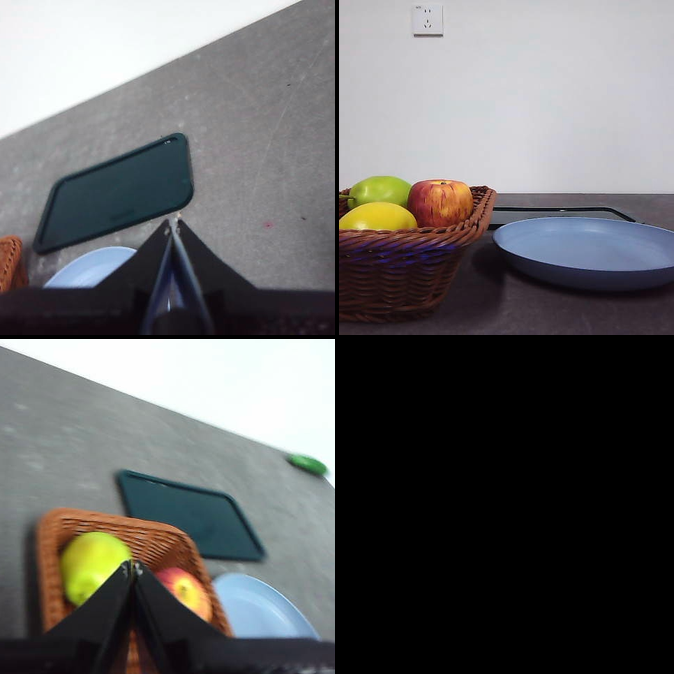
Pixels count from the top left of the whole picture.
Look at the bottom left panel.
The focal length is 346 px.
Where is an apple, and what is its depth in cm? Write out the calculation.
Location: (187, 591)
Edge pixels: (166, 570), (211, 611)
Apparent span = √((211 - 166)² + (611 - 570)²) = 61 px
Actual span ≈ 6.0 cm
Distance = focal length · actual span / apparent span = 346 · 6.0 / 61 = 34.0 cm
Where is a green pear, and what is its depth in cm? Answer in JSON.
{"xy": [90, 561], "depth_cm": 31.2}
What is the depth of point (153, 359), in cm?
76.6
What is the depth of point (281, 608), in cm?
52.1
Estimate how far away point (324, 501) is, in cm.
95.3
